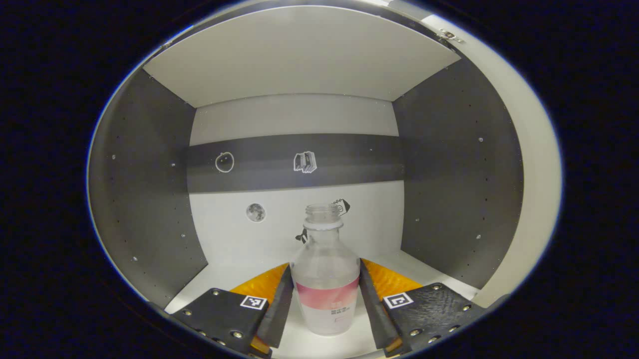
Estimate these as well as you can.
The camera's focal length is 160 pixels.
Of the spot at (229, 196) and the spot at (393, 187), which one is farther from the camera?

The spot at (393, 187)

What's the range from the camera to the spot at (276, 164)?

29.7 cm

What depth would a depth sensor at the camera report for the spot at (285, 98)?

29.5 cm

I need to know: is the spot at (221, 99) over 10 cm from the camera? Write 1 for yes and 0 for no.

1

